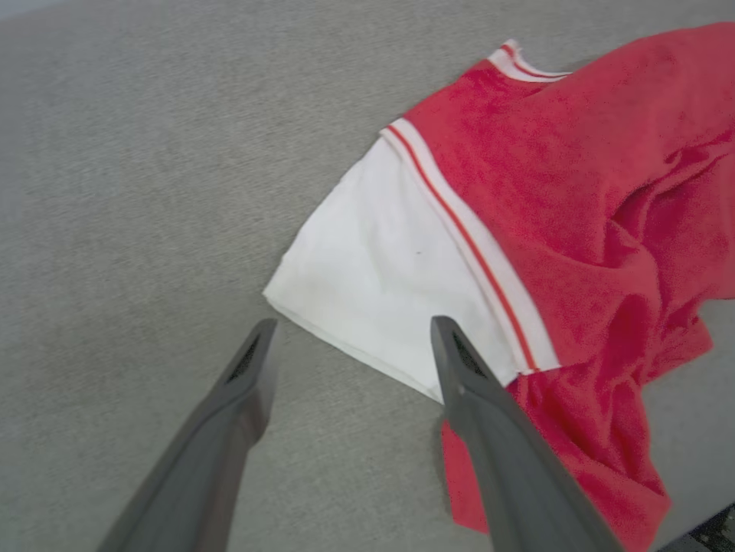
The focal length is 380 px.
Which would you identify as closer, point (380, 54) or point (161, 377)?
point (161, 377)

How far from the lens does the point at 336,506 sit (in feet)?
0.650

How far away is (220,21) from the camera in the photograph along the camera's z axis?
24.1 centimetres

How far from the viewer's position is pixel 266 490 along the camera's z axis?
195 millimetres

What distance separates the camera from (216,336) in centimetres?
19.9

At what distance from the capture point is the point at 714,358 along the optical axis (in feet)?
0.772

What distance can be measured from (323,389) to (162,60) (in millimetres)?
228

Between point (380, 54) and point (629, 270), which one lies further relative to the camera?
point (380, 54)

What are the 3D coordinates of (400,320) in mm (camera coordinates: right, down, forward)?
(18, 24, 206)

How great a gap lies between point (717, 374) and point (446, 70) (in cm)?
26.2

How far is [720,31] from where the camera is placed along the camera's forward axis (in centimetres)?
21.6

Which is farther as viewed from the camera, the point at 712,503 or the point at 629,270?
the point at 712,503

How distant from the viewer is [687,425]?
229mm

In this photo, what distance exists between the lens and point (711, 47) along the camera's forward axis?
0.210 meters

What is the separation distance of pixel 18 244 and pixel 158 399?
119 mm

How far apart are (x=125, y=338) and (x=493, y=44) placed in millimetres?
291

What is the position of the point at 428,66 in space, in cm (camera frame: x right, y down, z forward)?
(4.0, -13.7, 24.0)

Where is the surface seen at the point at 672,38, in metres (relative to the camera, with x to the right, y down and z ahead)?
(0.176, -0.137, 0.205)

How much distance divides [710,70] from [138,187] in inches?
13.44

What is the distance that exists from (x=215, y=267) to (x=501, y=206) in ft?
0.527

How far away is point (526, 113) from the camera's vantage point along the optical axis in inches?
8.39
